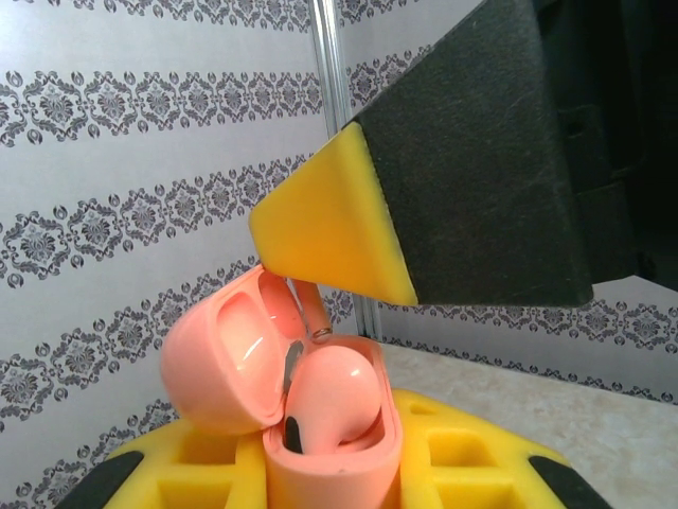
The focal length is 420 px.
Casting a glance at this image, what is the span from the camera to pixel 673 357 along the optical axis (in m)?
0.57

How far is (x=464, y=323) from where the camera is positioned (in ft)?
2.50

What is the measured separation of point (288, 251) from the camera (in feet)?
0.30

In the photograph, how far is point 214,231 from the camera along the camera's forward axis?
1.965 feet

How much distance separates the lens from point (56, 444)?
1.482 feet

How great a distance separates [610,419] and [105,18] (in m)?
0.78

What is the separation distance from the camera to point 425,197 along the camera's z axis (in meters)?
0.07

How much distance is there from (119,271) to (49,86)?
210mm

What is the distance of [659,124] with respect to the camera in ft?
0.23

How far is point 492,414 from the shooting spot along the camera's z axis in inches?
22.47

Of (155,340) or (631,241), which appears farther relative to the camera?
(155,340)

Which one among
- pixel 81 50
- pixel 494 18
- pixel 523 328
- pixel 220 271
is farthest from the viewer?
pixel 523 328

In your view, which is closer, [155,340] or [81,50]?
[81,50]

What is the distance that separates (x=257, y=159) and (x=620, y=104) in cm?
61.4

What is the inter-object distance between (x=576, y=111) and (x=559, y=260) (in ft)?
0.09

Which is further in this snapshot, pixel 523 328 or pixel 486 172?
pixel 523 328

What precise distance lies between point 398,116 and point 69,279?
1.609 ft

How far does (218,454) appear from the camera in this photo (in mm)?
69

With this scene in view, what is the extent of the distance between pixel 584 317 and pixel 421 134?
68.3 cm

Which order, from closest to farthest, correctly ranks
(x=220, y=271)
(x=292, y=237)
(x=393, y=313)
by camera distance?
(x=292, y=237) → (x=220, y=271) → (x=393, y=313)

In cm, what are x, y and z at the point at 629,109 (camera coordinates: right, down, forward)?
(5.3, -2.6, 7.3)

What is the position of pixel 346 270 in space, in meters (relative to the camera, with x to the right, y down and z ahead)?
(0.003, 0.003, 0.082)

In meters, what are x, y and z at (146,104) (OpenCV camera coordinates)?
(-0.228, -0.189, 0.510)
